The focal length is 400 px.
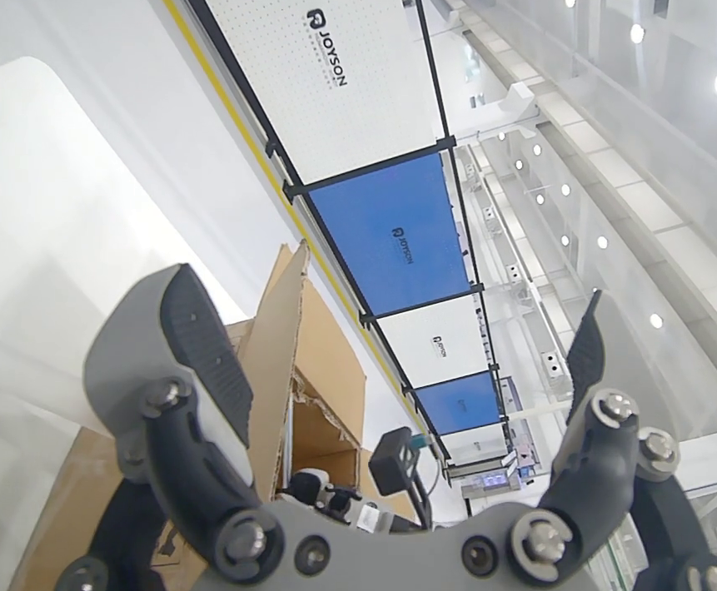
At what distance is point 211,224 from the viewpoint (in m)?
1.79

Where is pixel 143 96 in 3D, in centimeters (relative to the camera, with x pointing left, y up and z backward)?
(82.3, 76.2, -152.7)

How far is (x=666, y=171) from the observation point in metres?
7.33

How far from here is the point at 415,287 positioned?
3.40 m

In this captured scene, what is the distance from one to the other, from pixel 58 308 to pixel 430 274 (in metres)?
3.04

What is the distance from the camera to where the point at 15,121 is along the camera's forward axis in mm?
386

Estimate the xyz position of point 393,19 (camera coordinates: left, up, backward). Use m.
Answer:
(-0.174, 1.433, -1.956)

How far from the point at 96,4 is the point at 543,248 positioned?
31.540 ft

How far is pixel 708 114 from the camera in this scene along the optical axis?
6194 millimetres

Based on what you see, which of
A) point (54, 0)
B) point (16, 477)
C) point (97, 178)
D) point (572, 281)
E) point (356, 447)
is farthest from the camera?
point (572, 281)

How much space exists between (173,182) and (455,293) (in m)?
2.48

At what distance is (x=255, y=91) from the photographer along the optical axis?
223.3 cm

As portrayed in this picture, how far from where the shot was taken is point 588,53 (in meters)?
8.42

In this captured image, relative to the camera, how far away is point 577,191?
28.777 feet

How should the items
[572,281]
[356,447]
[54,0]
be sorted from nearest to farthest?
[356,447] < [54,0] < [572,281]

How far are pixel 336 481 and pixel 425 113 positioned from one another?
88.44 inches

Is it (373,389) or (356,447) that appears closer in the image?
(356,447)

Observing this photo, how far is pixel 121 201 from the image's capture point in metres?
0.49

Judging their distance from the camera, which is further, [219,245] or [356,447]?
[219,245]

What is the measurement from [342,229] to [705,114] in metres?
7.68

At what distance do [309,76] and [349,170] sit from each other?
0.63 metres

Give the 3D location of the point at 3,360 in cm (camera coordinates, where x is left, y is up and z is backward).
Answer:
(25.6, -4.7, -30.1)
